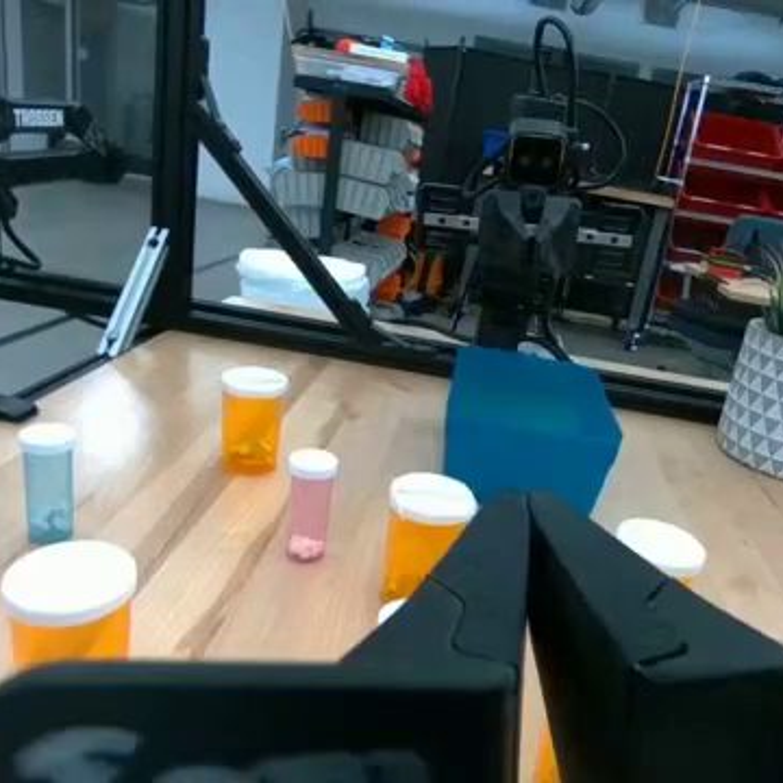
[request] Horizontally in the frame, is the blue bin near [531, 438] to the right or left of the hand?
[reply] right
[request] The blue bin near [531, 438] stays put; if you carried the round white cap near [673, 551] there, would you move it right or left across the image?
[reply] left
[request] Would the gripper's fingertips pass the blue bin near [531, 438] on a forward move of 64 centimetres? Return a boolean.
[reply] True
